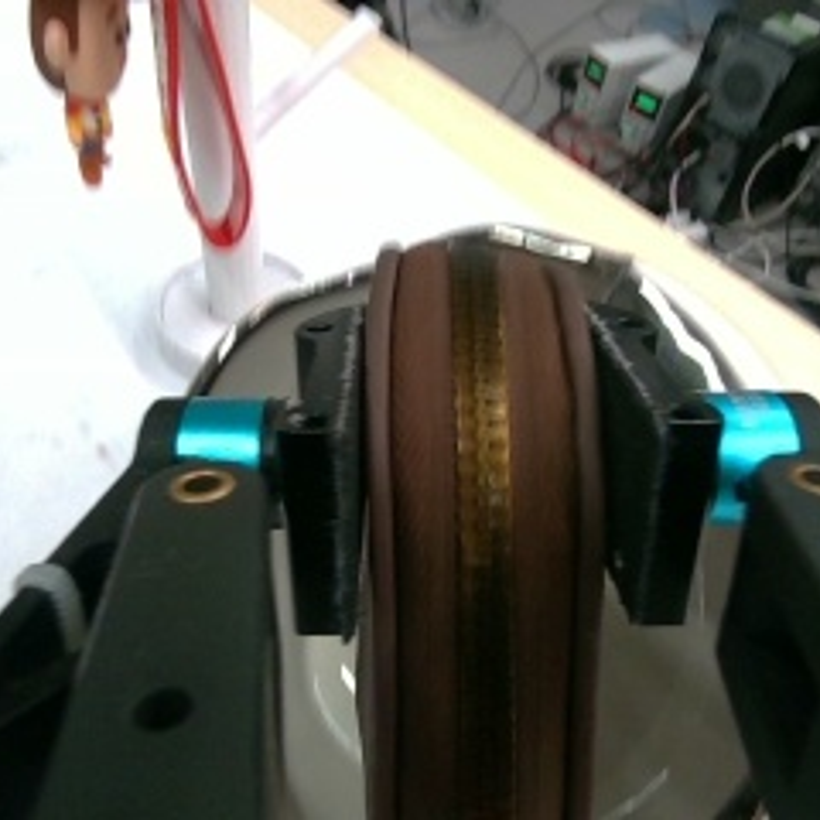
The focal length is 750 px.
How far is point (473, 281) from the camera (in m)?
0.101
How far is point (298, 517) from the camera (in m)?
0.084
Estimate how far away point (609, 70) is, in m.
1.608
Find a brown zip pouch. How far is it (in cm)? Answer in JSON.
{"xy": [483, 568], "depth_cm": 8.8}
